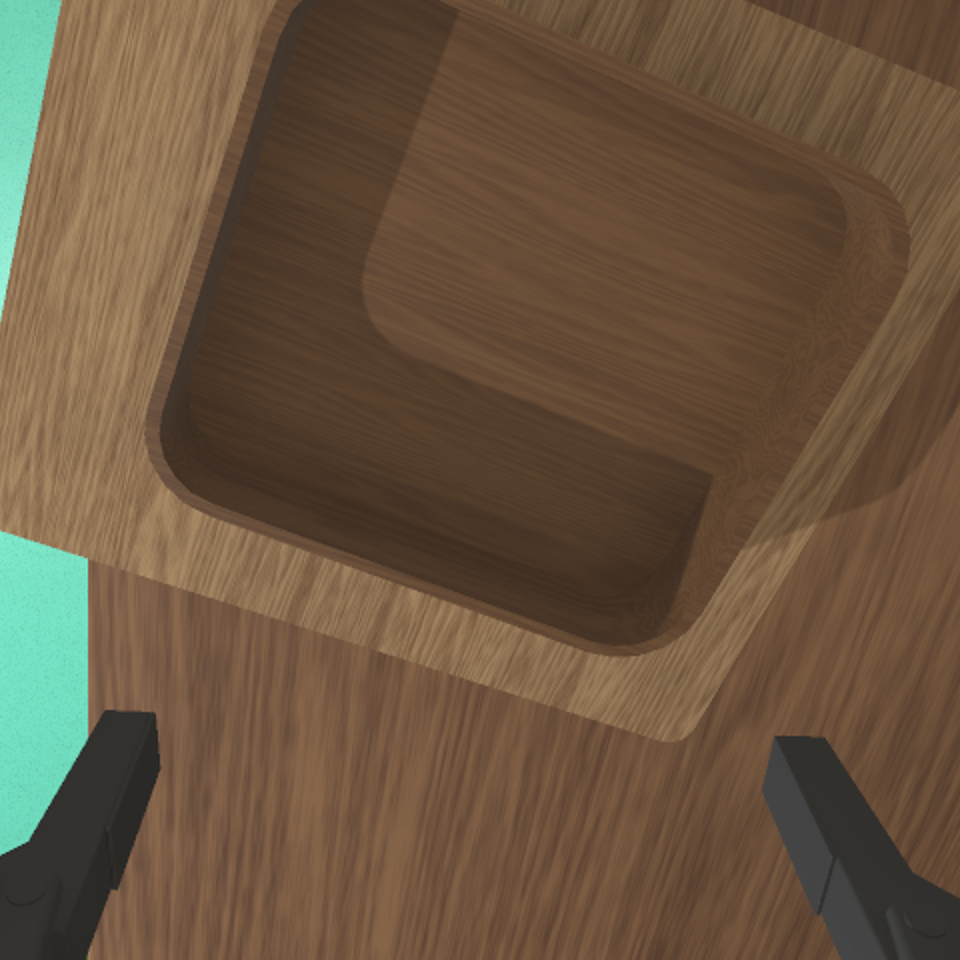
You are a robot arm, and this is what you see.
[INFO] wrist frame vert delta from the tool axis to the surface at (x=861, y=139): up by 6.4 cm
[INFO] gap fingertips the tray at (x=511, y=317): 25.4 cm
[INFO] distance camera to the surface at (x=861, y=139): 35.9 cm
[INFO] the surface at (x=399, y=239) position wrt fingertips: left by 1.7 cm / up by 2.8 cm / forward by 25.3 cm
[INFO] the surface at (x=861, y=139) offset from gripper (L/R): right by 14.8 cm
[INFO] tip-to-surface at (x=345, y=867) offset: left by 4.7 cm / down by 28.9 cm / forward by 25.7 cm
